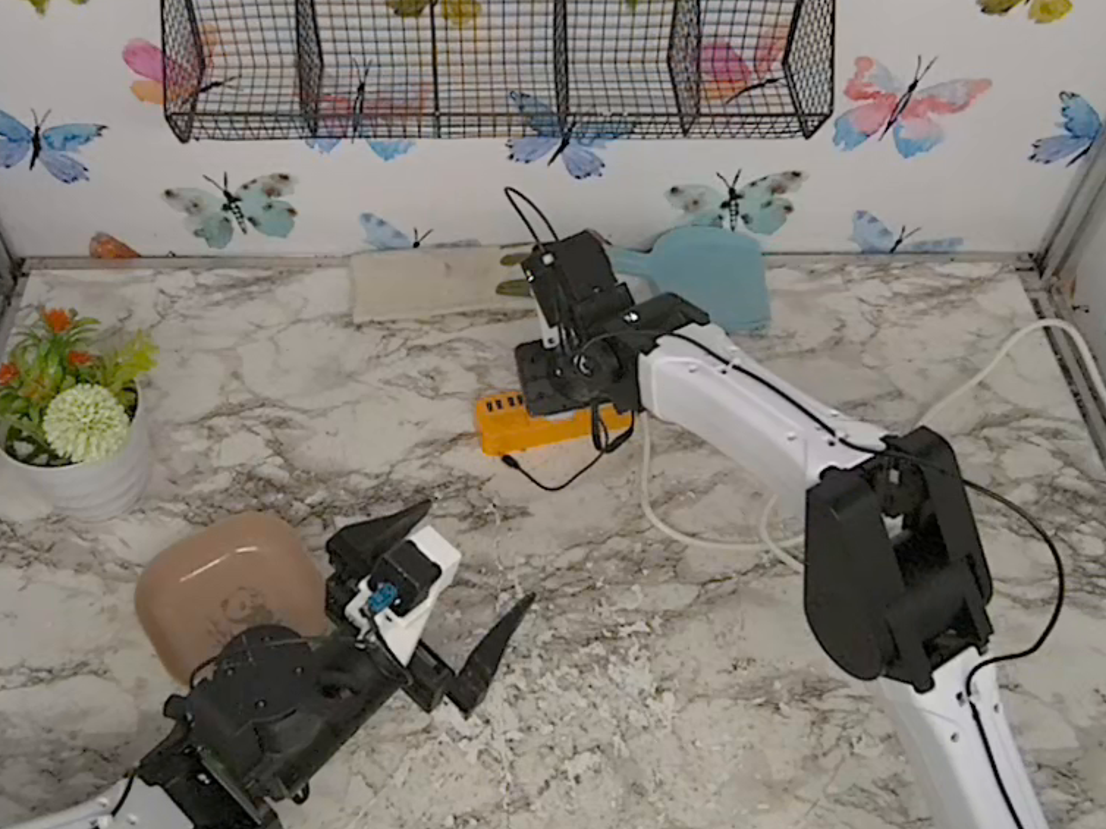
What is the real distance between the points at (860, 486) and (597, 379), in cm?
21.0
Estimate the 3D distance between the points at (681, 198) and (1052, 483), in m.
0.467
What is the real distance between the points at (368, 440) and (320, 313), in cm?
17.9
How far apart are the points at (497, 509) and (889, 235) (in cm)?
57.7
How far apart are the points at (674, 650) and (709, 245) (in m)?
0.493
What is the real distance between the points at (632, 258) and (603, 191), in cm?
8.0
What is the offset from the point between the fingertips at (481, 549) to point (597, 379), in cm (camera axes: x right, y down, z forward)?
8.1, -11.8, 0.4
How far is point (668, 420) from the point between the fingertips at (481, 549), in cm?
15.8
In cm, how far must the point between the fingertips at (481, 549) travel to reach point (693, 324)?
21.5
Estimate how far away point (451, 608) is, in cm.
96.8
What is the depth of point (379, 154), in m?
1.167
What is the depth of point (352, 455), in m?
1.072
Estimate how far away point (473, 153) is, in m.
1.171
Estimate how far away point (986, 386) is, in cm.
111.7
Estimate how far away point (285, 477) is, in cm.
105.3
